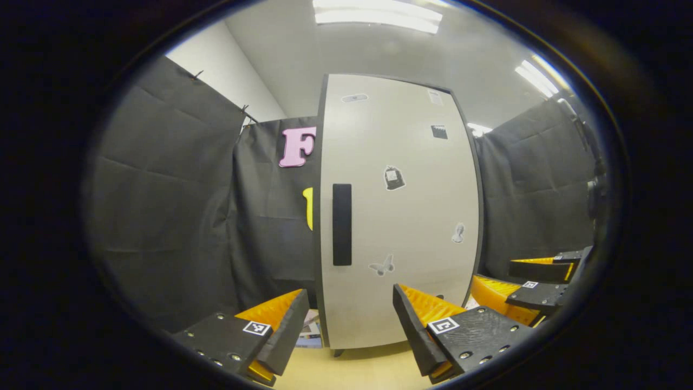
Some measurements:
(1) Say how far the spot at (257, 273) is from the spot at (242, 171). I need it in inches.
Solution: The straight-line distance between the spot at (257, 273) and the spot at (242, 171) is 18.4 in.
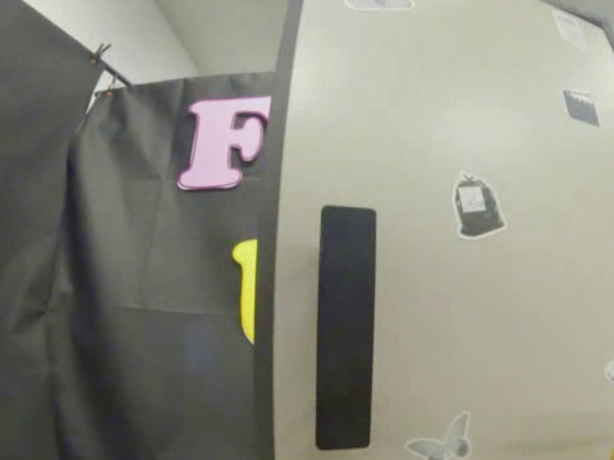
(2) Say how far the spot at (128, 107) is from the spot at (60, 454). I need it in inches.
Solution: The straight-line distance between the spot at (128, 107) and the spot at (60, 454) is 28.8 in.
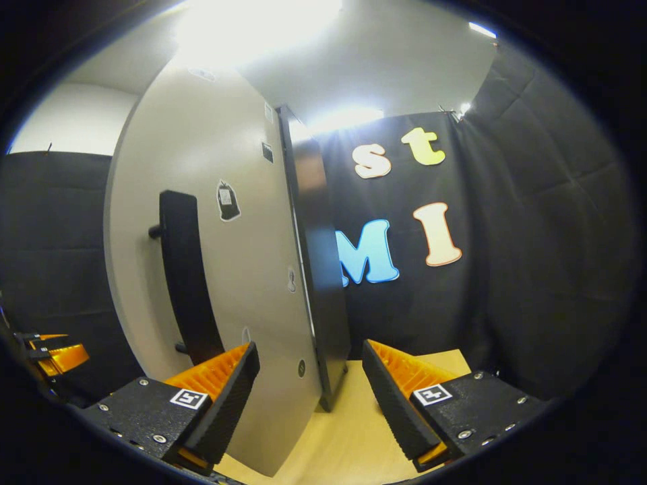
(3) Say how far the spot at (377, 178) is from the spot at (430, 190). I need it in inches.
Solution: The straight-line distance between the spot at (377, 178) and the spot at (430, 190) is 10.1 in.
